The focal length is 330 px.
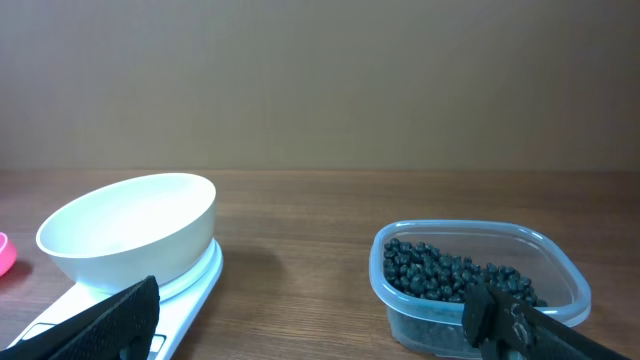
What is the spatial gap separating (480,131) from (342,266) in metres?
0.36

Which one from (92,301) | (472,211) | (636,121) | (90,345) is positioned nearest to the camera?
(90,345)

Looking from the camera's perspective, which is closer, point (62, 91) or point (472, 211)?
point (472, 211)

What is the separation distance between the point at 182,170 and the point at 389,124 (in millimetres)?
440

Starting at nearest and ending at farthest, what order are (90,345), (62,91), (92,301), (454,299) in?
(90,345)
(454,299)
(92,301)
(62,91)

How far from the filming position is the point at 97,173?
719 millimetres

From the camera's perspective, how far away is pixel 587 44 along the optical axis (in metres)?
0.48

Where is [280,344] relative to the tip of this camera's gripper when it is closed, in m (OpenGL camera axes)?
(-0.033, -0.115, -0.198)

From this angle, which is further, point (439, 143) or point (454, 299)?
point (439, 143)

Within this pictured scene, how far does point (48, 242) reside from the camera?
0.30m

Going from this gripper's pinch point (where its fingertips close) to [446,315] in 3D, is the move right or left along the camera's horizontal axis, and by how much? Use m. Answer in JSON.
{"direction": "right", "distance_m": 0.091}

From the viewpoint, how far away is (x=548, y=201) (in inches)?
18.69

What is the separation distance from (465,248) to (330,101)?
36.1 cm

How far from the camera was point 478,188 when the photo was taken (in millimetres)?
528

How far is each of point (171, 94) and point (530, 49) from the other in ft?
2.08

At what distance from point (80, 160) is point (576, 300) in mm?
907

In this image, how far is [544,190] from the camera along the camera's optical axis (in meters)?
0.51

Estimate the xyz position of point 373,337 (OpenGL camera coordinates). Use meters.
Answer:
(0.051, -0.143, -0.292)

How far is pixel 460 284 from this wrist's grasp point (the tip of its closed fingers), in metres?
0.21

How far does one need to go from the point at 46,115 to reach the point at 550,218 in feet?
3.19

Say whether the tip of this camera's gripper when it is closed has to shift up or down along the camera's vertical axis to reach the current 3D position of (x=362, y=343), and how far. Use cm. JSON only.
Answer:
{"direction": "down", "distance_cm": 11.2}

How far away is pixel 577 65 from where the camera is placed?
1.621 feet

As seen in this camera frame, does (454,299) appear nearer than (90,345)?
No

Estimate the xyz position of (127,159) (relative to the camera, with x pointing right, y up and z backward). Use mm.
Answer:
(-424, 44, -722)

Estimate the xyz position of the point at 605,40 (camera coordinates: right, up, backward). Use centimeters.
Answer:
(42.6, 20.5, -47.5)

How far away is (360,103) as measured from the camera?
580mm

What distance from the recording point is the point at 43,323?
304 mm
